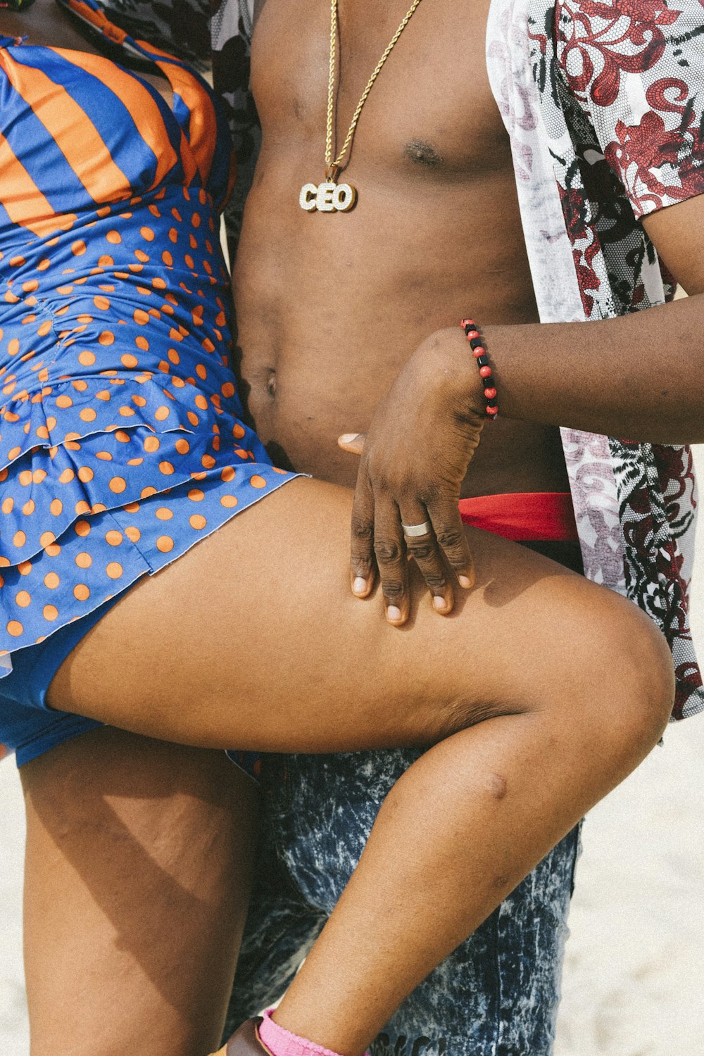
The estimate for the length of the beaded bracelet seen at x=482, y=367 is 0.063m.
